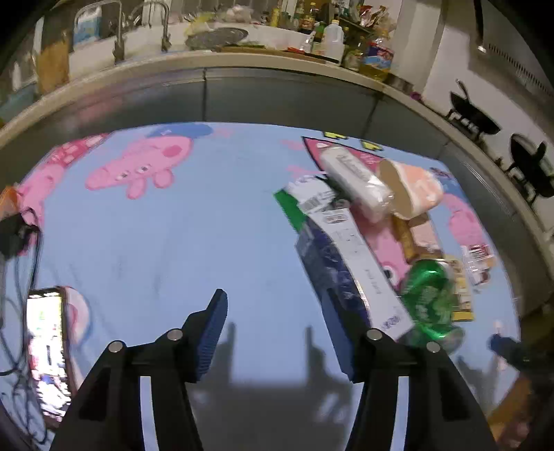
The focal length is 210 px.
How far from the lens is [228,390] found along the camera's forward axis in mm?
131

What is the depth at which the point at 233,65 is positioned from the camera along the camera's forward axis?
1.478 feet

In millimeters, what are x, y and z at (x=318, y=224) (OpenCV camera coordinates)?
(34, -10, 158)

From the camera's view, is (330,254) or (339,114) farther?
(339,114)

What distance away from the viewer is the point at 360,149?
0.376m

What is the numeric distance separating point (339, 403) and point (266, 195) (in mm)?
234

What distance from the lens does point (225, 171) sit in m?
0.269

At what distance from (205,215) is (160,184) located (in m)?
0.085

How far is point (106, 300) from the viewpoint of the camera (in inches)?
5.84

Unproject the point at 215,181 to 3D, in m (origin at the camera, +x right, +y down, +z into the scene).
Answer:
(-0.073, -0.070, 0.253)

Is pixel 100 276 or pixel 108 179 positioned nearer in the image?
pixel 100 276

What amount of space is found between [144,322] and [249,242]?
126mm

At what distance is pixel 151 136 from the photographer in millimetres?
311

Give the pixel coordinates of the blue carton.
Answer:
(346, 271)

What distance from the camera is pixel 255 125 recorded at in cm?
37.0

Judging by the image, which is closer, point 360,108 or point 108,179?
point 108,179

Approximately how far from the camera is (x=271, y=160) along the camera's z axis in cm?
29.8

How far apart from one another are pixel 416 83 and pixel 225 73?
3.822 ft
